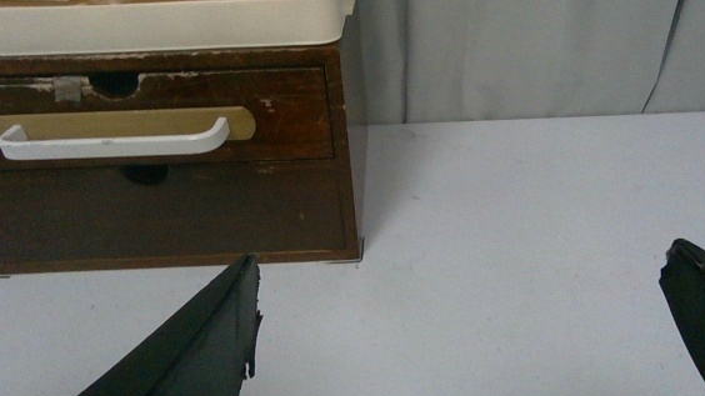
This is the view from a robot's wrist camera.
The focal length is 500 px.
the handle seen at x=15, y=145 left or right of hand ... Left.
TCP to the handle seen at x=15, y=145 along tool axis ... 0.244 m.
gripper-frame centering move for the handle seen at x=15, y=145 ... Left by 0.298 m and down by 0.116 m.
